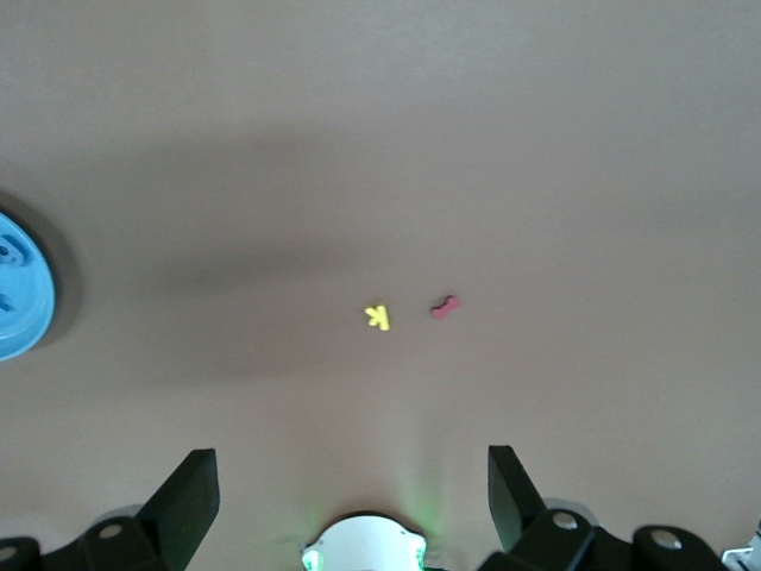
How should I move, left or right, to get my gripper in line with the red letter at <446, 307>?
Right
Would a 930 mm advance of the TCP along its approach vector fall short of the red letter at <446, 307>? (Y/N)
N
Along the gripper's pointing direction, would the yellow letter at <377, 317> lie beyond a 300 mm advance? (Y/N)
Y
